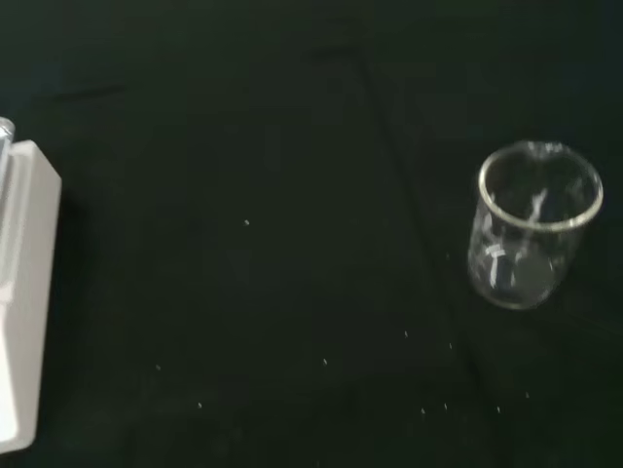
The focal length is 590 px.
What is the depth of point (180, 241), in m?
0.47
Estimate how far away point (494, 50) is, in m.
0.57
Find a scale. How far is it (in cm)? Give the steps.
Pixel: (25, 303)
Edge pixels: (30, 140), (30, 444)
Apparent size = 444 - 140 = 304 px
Physical size ≈ 23.5 cm
Distance = focal length × physical size / apparent size = 590 × 23.5 / 304 = 45.6 cm
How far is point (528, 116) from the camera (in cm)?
51.5
